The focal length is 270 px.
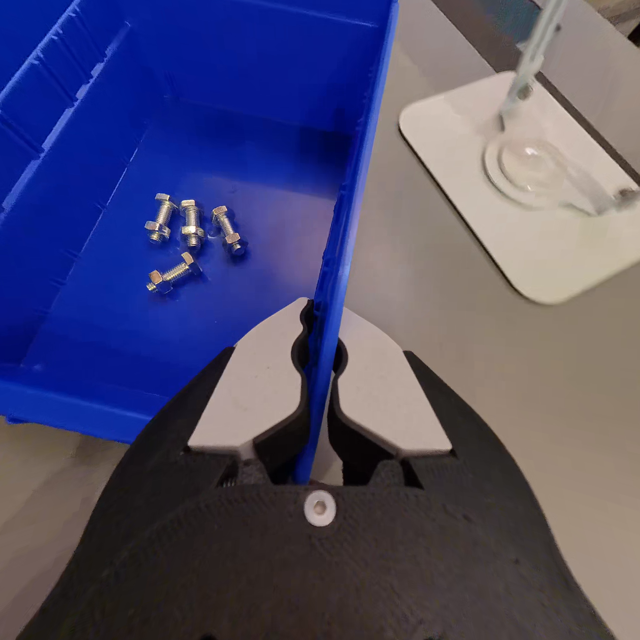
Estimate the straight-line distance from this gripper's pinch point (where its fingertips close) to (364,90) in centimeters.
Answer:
19.3

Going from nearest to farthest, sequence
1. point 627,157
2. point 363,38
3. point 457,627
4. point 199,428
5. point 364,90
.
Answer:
point 457,627
point 199,428
point 363,38
point 364,90
point 627,157

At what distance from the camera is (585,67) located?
0.980ft

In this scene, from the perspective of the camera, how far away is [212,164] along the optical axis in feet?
0.774

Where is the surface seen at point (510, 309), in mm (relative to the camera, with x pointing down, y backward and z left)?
(-9, -213, -151)

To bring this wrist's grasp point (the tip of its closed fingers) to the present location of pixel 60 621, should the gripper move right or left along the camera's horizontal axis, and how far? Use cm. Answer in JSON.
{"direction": "left", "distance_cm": 4.0}

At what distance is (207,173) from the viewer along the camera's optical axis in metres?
0.233

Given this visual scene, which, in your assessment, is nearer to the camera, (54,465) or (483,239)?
(54,465)

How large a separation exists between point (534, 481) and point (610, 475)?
5.3 cm

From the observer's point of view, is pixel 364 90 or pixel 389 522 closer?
pixel 389 522

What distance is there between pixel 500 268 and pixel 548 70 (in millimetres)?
264

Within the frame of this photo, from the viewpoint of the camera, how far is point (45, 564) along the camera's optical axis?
0.154 meters

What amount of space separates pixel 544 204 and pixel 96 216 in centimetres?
37.2

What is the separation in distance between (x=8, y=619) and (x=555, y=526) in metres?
0.323

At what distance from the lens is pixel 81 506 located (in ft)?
0.536

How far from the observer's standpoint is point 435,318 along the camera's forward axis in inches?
8.20

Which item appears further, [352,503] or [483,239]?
[483,239]

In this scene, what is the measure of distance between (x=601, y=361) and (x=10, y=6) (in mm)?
433

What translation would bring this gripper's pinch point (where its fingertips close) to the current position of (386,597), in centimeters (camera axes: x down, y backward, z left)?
(4.9, 10.5, -0.9)

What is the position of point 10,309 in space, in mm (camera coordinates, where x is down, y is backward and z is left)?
(-7, -171, 197)

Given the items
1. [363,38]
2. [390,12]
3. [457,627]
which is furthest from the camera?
[363,38]

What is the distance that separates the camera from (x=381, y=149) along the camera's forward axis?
0.254 m

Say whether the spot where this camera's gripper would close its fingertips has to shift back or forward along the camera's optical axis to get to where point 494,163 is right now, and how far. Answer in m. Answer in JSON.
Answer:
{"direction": "forward", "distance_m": 0.098}

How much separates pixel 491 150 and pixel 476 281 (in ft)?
0.430

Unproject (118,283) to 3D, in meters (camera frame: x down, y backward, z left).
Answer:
(-0.027, -0.201, 0.151)

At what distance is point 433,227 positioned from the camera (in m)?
0.232

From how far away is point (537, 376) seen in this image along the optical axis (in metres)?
0.199
